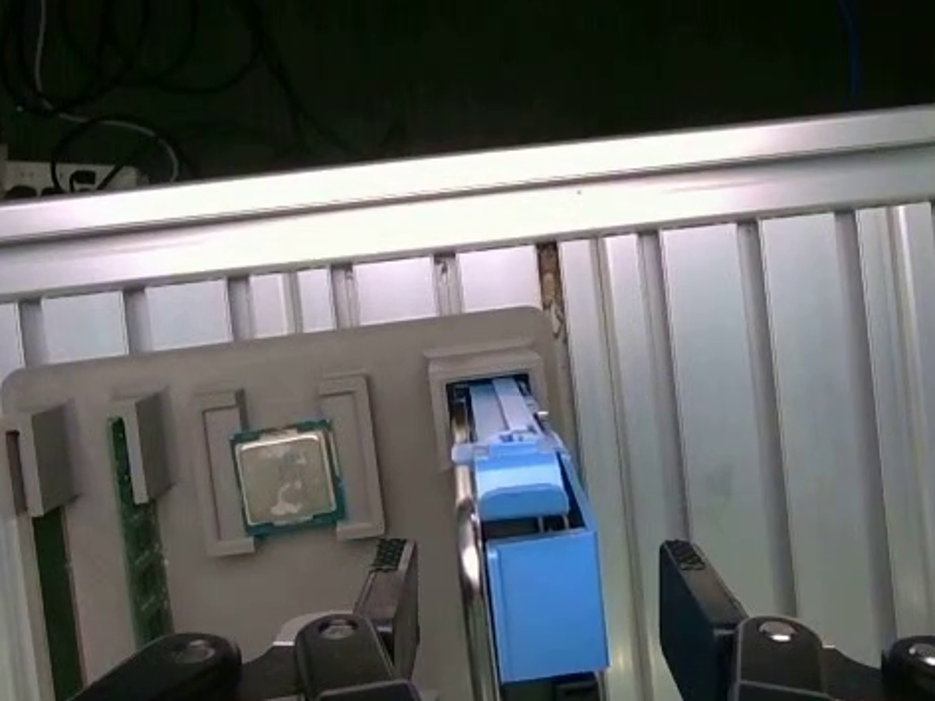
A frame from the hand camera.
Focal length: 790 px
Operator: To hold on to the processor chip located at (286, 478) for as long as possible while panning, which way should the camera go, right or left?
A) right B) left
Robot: B)
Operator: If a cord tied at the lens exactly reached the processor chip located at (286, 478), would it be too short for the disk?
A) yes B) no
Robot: B)
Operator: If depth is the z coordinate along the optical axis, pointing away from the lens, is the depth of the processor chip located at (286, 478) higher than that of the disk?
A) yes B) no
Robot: A)
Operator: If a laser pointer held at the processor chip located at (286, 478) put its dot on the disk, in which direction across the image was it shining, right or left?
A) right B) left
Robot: A)
